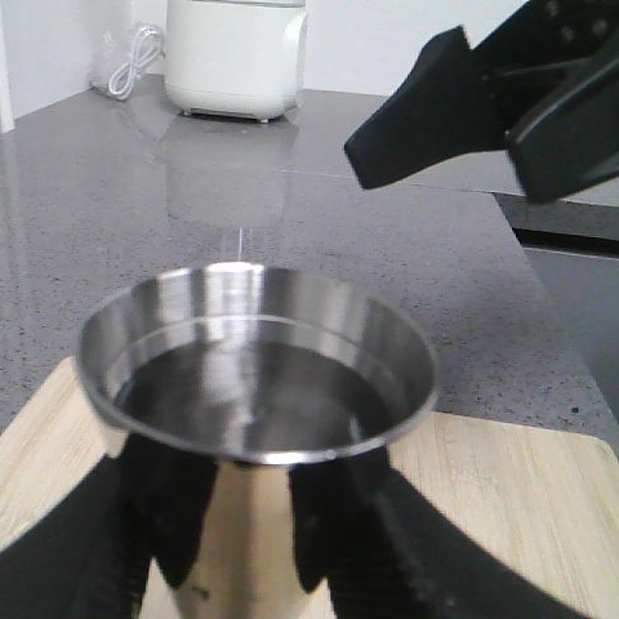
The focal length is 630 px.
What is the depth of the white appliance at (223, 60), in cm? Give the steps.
Real size: about 20.3 cm
Edge pixels: (167, 60), (302, 60)
Size in pixels = 302 - 167 = 135 px
Distance = focal length * real size / size in pixels = 630 * 20.3 / 135 = 94.7 cm
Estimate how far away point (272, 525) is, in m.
0.076
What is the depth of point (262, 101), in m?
0.943
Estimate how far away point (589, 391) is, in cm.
38.3
